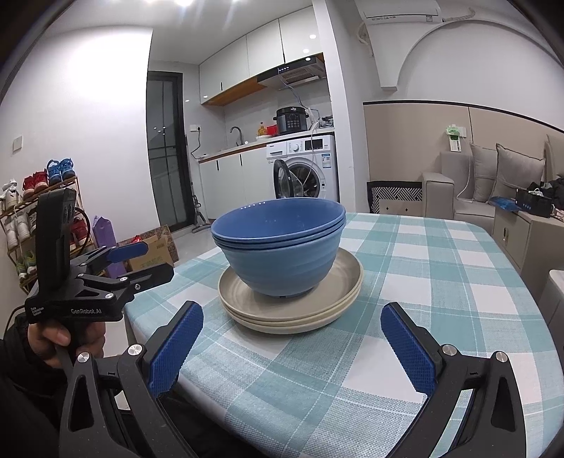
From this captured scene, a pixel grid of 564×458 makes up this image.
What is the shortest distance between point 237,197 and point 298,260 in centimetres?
216.6

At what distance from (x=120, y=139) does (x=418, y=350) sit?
6.220ft

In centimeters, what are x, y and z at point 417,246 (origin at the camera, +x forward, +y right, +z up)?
(40.2, 26.3, -0.5)

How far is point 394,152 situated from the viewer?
5.411 feet

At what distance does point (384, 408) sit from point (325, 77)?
7.929 feet

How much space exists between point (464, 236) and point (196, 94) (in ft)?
10.010

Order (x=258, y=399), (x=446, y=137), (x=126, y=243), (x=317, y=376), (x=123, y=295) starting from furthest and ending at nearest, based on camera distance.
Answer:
(x=446, y=137), (x=126, y=243), (x=317, y=376), (x=258, y=399), (x=123, y=295)

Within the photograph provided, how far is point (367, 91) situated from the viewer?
155.4 centimetres

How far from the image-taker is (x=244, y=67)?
1704mm

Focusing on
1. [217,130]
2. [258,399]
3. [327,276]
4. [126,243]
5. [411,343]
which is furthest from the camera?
[217,130]

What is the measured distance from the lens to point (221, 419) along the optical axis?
0.128 m

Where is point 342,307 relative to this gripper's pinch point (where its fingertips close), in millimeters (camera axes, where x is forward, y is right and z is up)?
(83, 50, -29)

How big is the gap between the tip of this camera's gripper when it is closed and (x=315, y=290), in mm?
150

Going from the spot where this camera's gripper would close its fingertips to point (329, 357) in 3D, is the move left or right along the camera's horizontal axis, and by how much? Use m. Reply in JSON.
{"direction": "right", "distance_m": 0.034}

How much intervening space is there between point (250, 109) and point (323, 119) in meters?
1.287

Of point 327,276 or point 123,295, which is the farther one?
point 327,276

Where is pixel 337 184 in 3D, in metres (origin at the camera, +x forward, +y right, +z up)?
(1.551, 0.335, 0.440)

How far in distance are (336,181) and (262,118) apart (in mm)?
1428

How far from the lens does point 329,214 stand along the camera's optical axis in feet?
0.923

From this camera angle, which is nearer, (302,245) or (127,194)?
(302,245)

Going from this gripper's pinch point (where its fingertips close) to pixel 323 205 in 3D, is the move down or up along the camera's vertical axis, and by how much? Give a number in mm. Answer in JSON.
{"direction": "up", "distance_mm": 90}

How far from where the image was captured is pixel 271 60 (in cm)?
153.3

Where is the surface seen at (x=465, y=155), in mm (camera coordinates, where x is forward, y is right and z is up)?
(1201, 1383, 701)

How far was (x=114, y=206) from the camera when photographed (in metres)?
1.181

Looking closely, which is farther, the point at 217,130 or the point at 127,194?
the point at 217,130

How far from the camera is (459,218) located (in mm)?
946

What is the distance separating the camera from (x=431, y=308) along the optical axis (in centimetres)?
22.4
